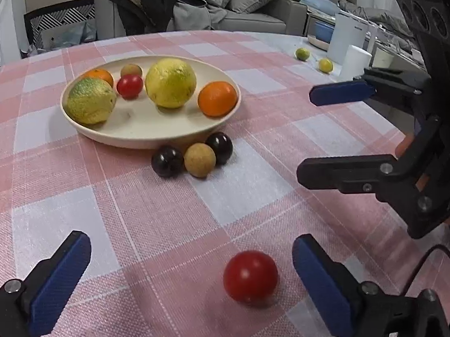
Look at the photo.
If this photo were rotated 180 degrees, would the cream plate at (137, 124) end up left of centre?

No

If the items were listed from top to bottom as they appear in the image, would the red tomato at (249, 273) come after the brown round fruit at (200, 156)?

Yes

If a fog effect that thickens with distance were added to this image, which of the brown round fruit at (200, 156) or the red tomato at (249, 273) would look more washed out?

The brown round fruit

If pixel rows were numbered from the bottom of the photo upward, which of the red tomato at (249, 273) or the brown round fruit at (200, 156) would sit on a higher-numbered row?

The brown round fruit

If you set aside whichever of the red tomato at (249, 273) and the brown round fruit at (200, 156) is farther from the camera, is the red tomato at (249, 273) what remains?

Yes

